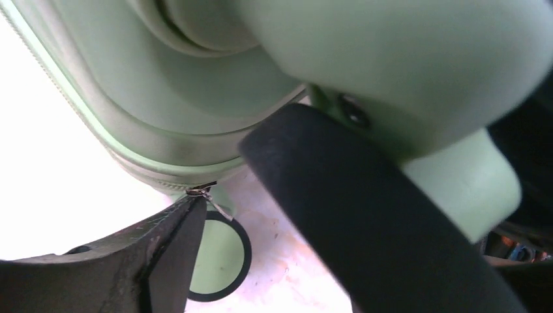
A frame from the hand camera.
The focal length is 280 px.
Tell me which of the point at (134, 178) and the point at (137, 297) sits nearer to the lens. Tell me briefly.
Should be the point at (137, 297).
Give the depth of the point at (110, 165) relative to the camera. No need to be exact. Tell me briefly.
Close to 22cm.
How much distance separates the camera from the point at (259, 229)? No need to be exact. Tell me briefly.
Maybe 24cm.
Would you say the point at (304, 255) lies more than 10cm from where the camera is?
Yes.
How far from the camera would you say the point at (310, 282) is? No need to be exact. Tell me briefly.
Maybe 24cm.
